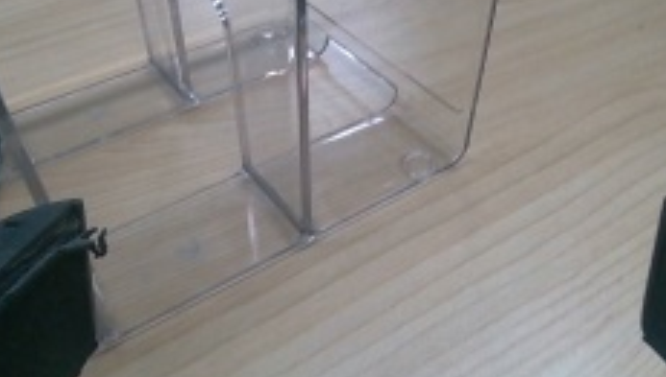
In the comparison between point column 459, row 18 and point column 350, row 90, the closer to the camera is point column 459, row 18.
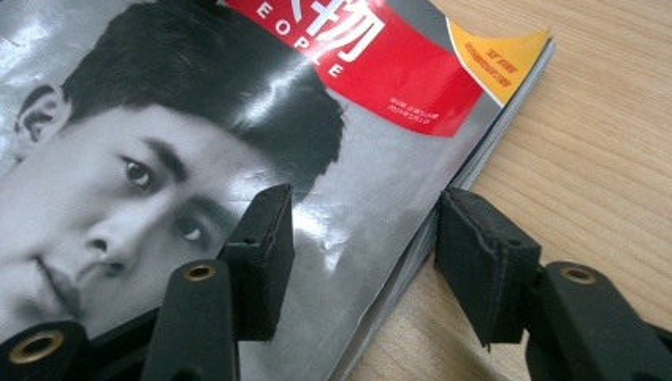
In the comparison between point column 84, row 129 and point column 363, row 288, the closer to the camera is point column 363, row 288.
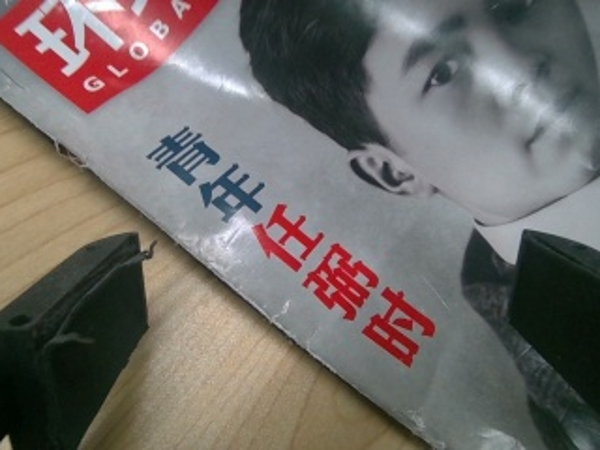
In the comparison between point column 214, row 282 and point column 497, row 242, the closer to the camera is point column 214, row 282.
